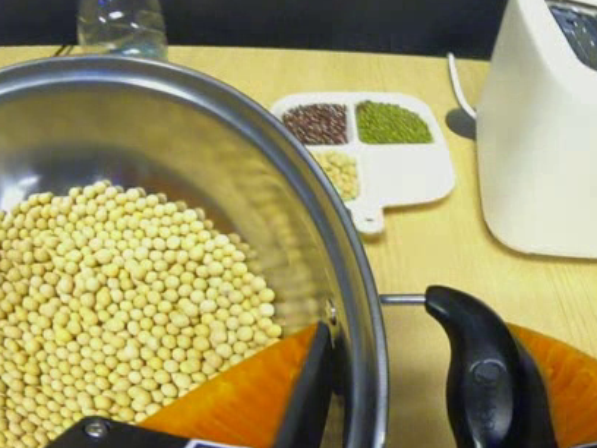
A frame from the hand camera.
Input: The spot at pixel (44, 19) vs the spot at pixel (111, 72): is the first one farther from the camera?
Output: yes
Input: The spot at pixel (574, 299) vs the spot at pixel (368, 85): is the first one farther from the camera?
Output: no
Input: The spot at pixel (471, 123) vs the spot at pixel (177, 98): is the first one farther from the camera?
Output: yes
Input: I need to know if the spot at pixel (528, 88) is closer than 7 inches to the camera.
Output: no
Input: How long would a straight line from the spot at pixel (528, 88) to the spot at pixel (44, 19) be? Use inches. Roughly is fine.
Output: 28
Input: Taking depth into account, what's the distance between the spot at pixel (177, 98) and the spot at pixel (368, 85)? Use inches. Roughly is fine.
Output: 14
